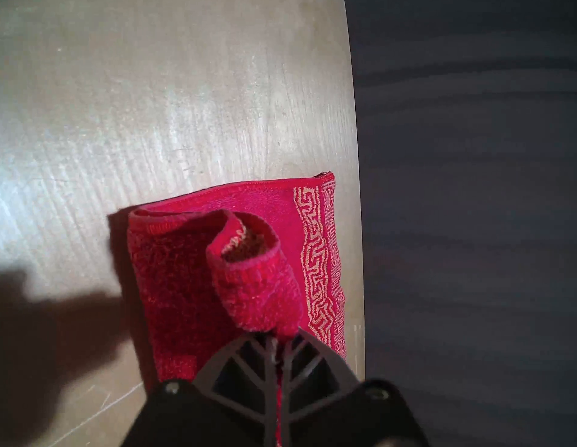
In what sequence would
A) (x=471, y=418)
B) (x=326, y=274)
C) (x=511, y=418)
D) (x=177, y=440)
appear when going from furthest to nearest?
(x=471, y=418)
(x=511, y=418)
(x=326, y=274)
(x=177, y=440)

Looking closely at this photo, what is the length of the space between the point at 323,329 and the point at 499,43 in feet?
2.814

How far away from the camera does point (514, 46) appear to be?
65.7cm

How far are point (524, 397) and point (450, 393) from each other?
0.263 meters

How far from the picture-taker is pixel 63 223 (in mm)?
116

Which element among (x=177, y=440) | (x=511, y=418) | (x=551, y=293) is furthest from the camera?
(x=511, y=418)

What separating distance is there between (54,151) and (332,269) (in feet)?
0.903

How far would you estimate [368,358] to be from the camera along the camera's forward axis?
1142mm

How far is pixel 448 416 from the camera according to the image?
39.53 inches

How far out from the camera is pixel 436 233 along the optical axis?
91.2 centimetres

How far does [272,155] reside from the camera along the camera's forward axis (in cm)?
24.7

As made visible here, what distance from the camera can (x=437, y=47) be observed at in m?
0.755

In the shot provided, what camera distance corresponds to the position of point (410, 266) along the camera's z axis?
0.982 meters

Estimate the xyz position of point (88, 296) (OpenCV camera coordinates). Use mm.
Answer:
(-93, 33, 125)

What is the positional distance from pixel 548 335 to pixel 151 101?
115.3 centimetres

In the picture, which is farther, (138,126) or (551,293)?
(551,293)

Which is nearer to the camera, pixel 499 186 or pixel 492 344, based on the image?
pixel 499 186

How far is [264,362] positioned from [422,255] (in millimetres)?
967

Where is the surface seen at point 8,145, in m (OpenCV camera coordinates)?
(-0.108, -0.032, 0.095)

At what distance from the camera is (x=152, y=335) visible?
5.45 inches

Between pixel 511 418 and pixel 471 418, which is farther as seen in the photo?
pixel 471 418

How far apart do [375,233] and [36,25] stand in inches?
39.84

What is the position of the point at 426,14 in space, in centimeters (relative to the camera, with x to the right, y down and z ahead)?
(37.8, -58.0, 74.6)
